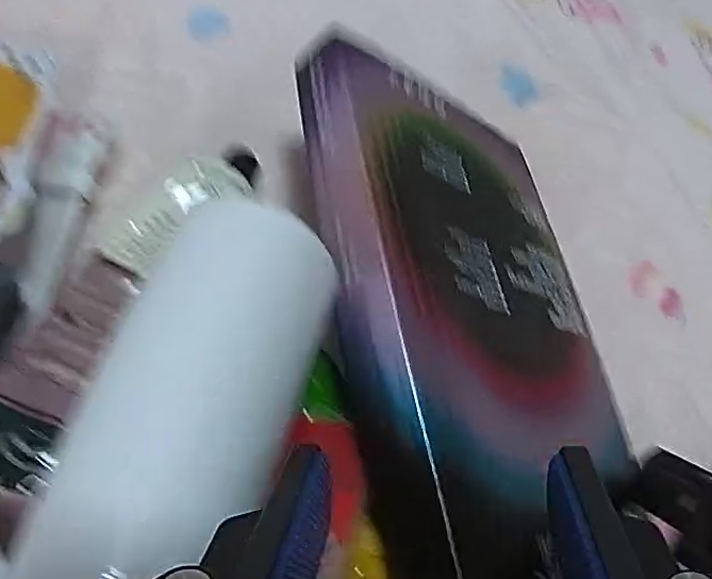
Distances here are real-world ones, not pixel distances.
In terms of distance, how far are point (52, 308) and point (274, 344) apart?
0.211 ft

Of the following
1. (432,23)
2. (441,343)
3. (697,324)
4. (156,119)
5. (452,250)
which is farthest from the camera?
(432,23)

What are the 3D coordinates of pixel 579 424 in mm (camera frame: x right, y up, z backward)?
(61, -37, -171)

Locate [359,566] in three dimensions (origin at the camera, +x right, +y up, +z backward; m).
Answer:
(0.000, -0.057, -0.126)

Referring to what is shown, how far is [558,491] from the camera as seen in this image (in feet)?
0.332

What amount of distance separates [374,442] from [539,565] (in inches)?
1.79

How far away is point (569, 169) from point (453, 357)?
0.464 ft

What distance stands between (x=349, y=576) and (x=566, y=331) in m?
0.105

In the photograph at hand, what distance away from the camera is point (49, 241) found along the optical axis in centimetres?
16.5

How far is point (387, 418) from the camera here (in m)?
0.133

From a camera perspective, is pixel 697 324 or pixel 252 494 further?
pixel 697 324

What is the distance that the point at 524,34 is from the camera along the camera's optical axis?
290 mm

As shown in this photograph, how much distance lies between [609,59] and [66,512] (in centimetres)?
32.4

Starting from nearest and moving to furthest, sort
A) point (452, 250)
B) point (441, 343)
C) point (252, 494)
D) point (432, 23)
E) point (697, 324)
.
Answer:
point (252, 494) < point (441, 343) < point (452, 250) < point (697, 324) < point (432, 23)

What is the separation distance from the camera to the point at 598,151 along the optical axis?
0.267 metres

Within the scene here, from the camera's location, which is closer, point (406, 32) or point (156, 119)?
point (156, 119)

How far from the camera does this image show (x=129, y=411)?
0.107 m

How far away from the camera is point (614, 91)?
298 millimetres

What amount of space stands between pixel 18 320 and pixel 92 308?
21 mm

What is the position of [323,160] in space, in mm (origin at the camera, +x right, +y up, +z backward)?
(-9, 34, -168)

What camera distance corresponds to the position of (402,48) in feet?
0.836

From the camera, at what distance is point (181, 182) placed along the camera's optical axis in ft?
0.620
